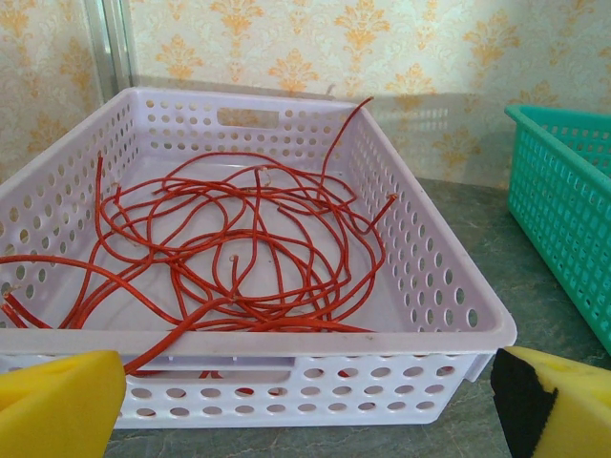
depth from camera for point (113, 16)
(Unit: centimeters)
Answer:
About 42.7 centimetres
Check which of point (564, 67) and point (515, 407) is farther from the camera.
Answer:
Point (564, 67)
Find the depth of point (102, 251). (Unit: centimeters)
Answer:
About 27.7 centimetres
Tell me how far into the scene point (59, 251) sits, measured from the camera. (Unit: centimeters)
Answer:
About 24.5 centimetres
I'd like the distance from the camera to point (542, 69). (Unit: centimeters)
Answer:
About 41.3 centimetres
Taking depth into account, what's the distance between point (102, 251) and point (113, 16)? (Unit: centimeters)
Answer:
About 30.8 centimetres
